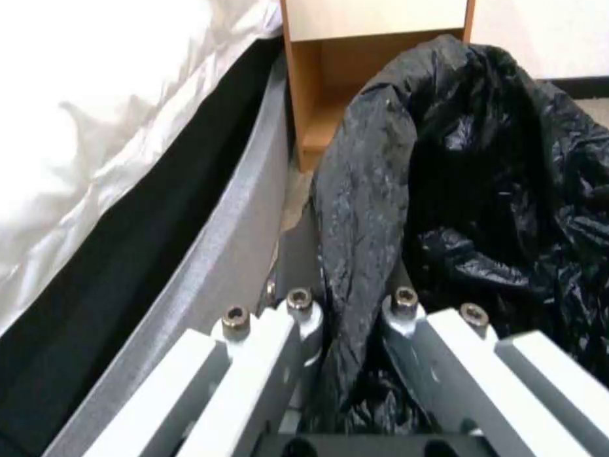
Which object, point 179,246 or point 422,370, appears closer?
point 422,370

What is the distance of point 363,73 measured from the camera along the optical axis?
3.427ft

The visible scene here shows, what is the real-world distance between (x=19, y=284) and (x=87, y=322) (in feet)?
0.38

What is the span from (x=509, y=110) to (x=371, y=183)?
0.10 meters

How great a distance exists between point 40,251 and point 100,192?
0.240 ft

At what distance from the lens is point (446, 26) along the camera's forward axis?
25.14 inches

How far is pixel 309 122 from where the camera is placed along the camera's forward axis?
0.92 meters

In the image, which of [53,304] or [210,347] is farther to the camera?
[53,304]

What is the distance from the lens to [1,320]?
0.25 meters

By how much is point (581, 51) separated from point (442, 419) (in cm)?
116.0

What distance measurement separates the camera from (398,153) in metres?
0.12

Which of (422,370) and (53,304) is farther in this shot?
(53,304)

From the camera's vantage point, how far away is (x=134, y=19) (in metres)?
0.33

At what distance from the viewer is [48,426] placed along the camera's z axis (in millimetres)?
329

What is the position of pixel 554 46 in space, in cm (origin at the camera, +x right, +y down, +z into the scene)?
(70.5, -38.4, 89.1)

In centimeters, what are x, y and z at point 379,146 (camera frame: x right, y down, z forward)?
(2.7, -2.2, 11.5)

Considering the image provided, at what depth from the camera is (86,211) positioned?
308 mm

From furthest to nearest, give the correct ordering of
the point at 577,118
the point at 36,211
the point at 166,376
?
the point at 36,211, the point at 577,118, the point at 166,376

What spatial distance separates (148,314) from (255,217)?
24.7 centimetres

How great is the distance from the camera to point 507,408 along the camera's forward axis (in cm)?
6.1

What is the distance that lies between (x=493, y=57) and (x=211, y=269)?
426mm

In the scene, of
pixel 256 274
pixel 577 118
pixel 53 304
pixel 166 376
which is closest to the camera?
pixel 166 376

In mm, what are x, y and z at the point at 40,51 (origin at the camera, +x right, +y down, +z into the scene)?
(-205, -103, 243)
